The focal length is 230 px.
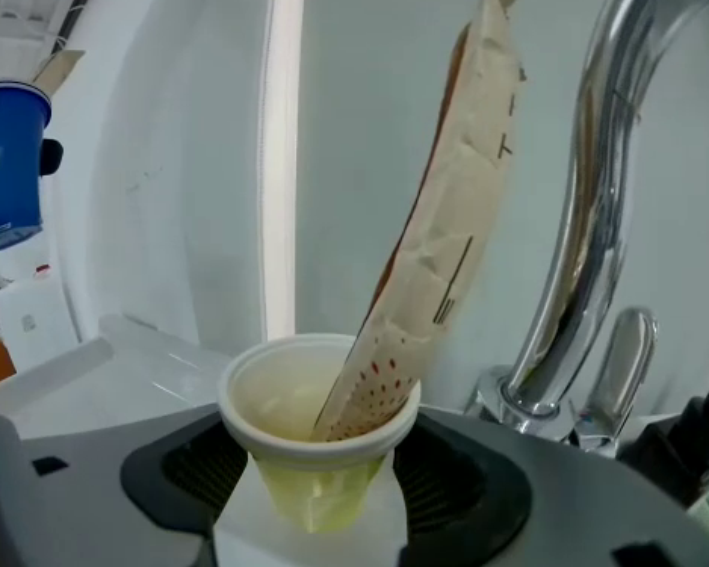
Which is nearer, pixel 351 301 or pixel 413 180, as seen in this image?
pixel 413 180

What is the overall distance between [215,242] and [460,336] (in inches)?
12.90

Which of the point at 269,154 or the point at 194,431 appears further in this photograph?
the point at 269,154

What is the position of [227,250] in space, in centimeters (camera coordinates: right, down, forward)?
(-15.6, -4.3, 25.4)

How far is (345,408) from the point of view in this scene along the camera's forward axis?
2.31 inches

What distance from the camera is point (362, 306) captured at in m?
0.316

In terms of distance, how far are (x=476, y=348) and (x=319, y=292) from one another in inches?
8.97

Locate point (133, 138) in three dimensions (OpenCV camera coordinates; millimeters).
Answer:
(-282, -199, 188)

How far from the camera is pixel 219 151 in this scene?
21.2cm

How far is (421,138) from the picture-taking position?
0.249m

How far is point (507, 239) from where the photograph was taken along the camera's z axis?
0.248m

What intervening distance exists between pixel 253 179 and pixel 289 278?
14.8 cm

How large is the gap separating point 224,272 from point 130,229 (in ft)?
0.502

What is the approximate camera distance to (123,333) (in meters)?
0.242

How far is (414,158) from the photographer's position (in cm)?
25.7

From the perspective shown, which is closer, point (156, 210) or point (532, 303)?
point (156, 210)

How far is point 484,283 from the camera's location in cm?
26.4
